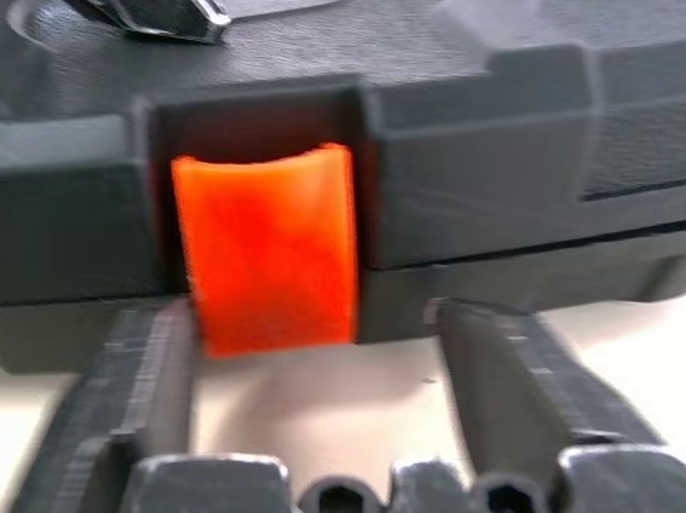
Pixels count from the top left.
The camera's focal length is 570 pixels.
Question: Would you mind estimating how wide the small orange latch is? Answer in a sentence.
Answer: A gripper closing on the small orange latch needs an opening of about 29 mm.

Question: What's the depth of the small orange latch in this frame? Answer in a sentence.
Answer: From the lens, the small orange latch is about 93 mm away.

